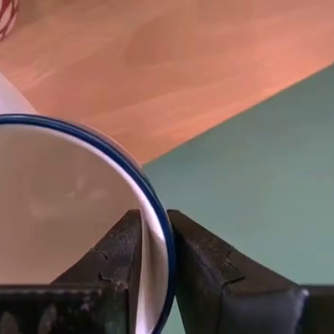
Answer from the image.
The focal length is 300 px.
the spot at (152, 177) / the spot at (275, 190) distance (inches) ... 4
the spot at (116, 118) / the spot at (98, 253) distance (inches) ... 4
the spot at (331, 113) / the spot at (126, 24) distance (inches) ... 6
